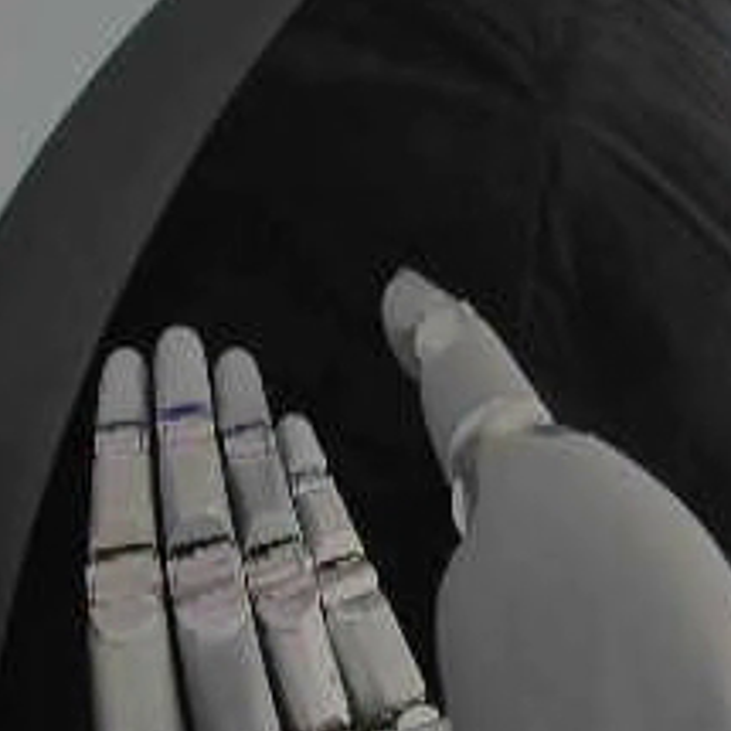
**What distance separates the point at (239, 42) from the camera?
[a] 21.2 inches
[b] 11.4 inches
[c] 73.9 inches
[d] 39.6 inches**
[b]

**depth check: the point at (491, 300) beyond the point at (569, 52)?
[a] No
[b] Yes**
[a]

**what depth is the point at (596, 334) at
[a] 70.3 inches
[b] 30.0 inches
[c] 45.9 inches**
[b]

